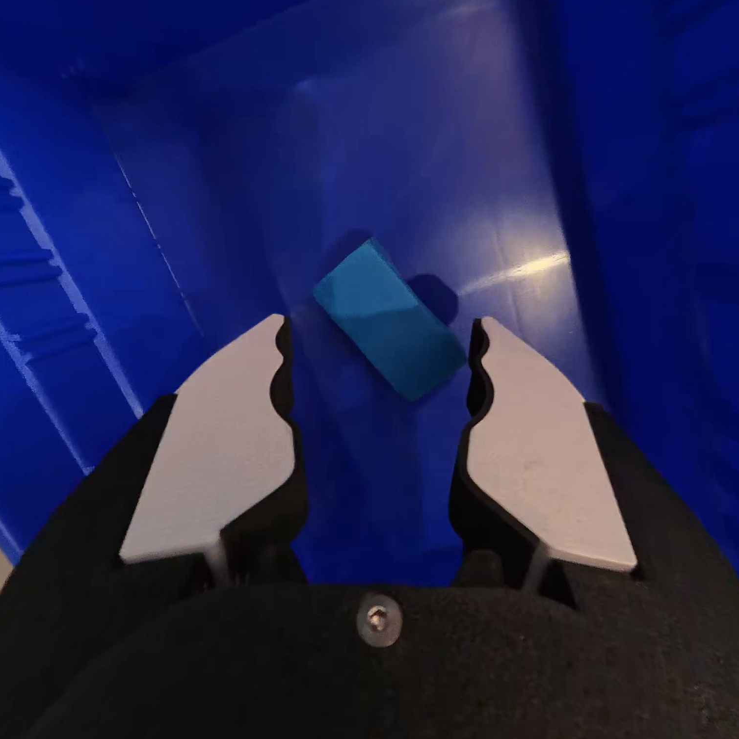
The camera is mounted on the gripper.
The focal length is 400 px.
Input: Tell me the distance between the spot at (637, 421) and the spot at (397, 167). In centimeters, please. Answer in JSON.
Output: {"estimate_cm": 15.2}
Input: Which lies at a shorter distance from the camera: the spot at (253, 396) or the spot at (397, 167)? Answer in JSON.
Output: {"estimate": "spot at (253, 396)"}
Input: the depth at the spot at (600, 292) in centimeters? Answer in JSON.
Output: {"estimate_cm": 16.3}
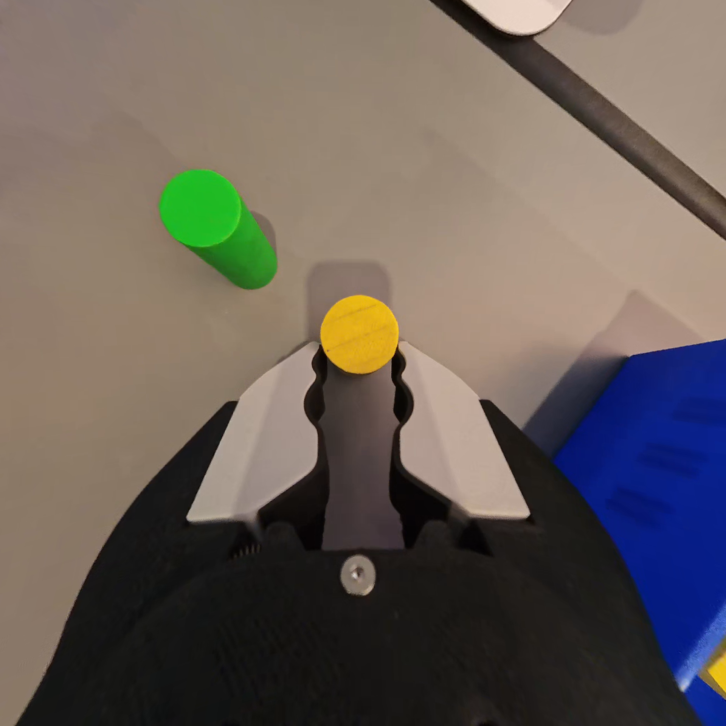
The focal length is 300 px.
Input: Tell me the distance between the spot at (117, 258) and the spot at (70, 570). In centimeters, please. Answer in JSON.
Output: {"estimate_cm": 17.5}
Input: the depth at the spot at (166, 179) in centimeters? Answer in JSON.
Output: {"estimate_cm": 17.7}
